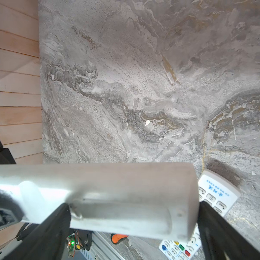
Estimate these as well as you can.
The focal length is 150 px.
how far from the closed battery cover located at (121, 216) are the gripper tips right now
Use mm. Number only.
13
